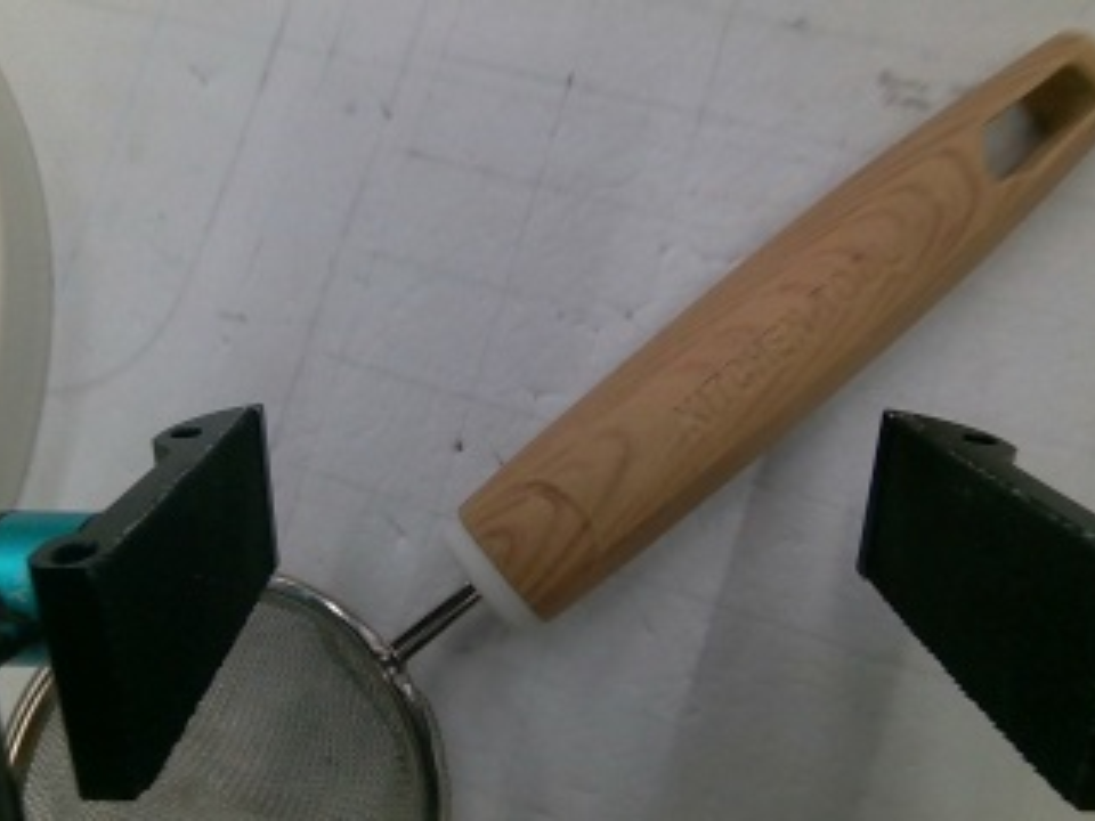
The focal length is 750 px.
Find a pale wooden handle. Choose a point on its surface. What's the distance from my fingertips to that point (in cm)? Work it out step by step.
Where the fingertips would meet: pixel (559, 460), depth ≈ 11.4 cm
Pale wooden handle: pixel (826, 295), depth ≈ 10.4 cm
Forward = object depth - fingertip depth = 10.4 - 11.4 = -1.0 cm
Right of the fingertips ≈ 3.7 cm
Down from the fingertips ≈ -2.4 cm
Total distance = √(forward² + right² + down²) = √((-1.0)² + 3.7² + (-2.4)²) = 4.5 cm
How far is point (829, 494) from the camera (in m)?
0.116
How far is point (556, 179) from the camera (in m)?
0.129
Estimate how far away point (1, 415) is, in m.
0.127
